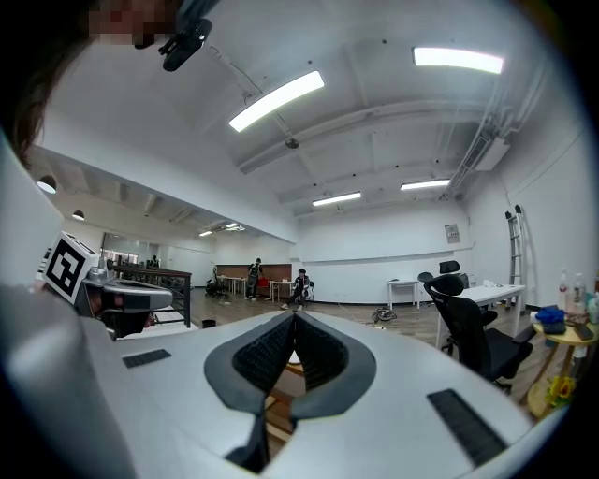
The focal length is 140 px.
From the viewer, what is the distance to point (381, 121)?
168.8 centimetres

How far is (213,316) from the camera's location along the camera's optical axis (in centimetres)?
277.1

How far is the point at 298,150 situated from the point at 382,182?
2432 millimetres

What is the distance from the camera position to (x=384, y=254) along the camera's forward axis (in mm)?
3887

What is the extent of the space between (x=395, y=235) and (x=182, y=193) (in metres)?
5.242

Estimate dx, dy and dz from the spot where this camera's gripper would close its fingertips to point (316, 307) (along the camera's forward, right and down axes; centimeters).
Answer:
(403.5, 64.8, 193.6)

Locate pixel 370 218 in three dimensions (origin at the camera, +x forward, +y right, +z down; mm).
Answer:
(4238, 2394, -800)

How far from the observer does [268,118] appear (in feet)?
6.477

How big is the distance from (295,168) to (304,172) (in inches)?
10.17

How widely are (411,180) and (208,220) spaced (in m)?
7.701

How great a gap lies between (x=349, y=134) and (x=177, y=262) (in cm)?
798.5

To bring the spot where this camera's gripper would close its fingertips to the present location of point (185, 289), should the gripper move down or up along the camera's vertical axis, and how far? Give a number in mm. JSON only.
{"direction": "down", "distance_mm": 712}

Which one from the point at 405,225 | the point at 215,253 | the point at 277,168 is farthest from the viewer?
the point at 215,253

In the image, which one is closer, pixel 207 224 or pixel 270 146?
pixel 270 146

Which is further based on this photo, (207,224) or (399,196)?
(207,224)

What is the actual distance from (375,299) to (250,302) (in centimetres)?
406.5

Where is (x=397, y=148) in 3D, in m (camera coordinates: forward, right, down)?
(2.273, 2.128, -2.000)

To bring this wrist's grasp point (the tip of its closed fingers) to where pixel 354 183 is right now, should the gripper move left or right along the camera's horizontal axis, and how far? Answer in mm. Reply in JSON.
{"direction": "right", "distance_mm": 1564}

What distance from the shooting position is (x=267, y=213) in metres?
3.756

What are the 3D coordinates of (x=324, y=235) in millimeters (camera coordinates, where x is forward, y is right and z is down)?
(4929, 994, -277)

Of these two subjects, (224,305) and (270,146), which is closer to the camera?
(270,146)

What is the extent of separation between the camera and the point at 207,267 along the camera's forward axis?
6.728 m

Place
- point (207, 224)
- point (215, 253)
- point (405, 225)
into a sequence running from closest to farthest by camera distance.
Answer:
point (405, 225), point (207, 224), point (215, 253)

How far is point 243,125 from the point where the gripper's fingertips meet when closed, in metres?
2.101

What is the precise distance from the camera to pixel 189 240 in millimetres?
6128

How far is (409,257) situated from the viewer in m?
3.535

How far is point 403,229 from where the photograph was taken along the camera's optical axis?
144.81 inches
